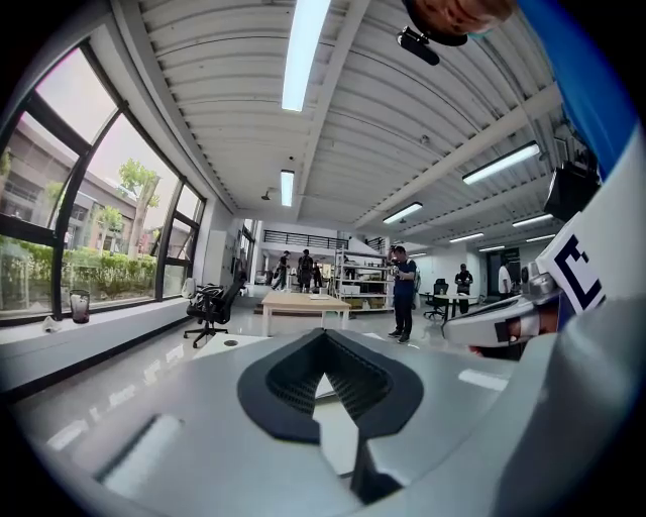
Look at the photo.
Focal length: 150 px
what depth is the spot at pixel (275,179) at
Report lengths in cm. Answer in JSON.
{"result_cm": 280.0}
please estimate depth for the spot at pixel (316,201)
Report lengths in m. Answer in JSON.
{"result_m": 3.686}
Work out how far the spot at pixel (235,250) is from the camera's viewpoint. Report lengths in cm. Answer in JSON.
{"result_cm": 369.4}
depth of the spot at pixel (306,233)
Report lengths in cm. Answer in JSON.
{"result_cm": 556.0}
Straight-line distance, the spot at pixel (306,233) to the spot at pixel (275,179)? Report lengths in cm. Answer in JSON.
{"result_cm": 287.9}
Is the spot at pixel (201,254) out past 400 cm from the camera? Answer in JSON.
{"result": false}
